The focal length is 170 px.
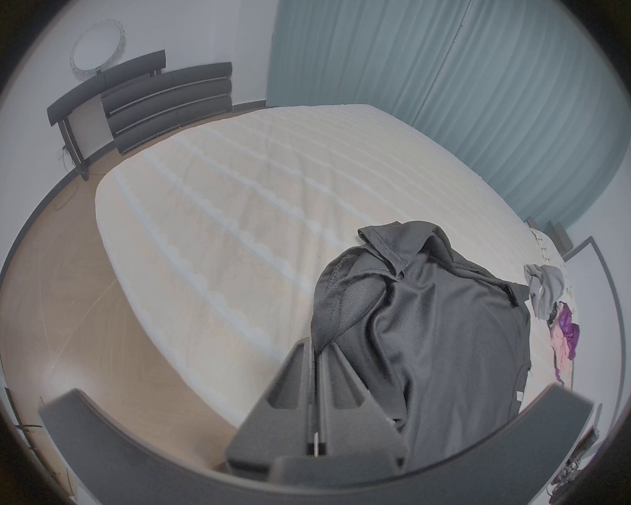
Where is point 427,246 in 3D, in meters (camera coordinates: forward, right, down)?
(0.231, 0.168, -0.009)

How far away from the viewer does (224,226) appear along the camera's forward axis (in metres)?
0.205

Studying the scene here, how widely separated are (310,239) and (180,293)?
0.166m

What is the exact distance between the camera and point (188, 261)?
17.1 cm

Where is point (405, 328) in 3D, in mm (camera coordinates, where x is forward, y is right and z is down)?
(169, 100, 84)

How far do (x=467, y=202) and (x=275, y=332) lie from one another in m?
0.659

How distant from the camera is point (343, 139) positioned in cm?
42.7

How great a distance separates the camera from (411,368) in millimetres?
140

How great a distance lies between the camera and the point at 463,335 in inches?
7.19

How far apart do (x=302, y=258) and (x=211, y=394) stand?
0.175 m

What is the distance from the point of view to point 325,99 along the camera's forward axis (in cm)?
132.1

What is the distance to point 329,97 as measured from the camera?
4.221ft

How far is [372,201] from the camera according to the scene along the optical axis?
0.297 meters

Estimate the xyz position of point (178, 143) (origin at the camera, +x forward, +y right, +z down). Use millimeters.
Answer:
(278, -303, -240)

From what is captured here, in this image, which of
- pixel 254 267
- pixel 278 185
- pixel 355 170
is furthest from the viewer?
pixel 355 170

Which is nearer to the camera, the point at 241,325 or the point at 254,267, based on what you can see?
the point at 241,325

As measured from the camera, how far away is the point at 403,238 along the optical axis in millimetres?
207

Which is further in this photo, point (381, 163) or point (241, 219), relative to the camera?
point (381, 163)

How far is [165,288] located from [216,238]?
0.083 metres

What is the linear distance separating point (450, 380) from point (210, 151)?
1.772ft

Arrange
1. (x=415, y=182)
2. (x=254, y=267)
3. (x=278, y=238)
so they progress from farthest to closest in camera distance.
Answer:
(x=415, y=182)
(x=278, y=238)
(x=254, y=267)

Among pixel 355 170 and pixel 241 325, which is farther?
pixel 355 170

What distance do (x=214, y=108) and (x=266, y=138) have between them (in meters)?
1.792
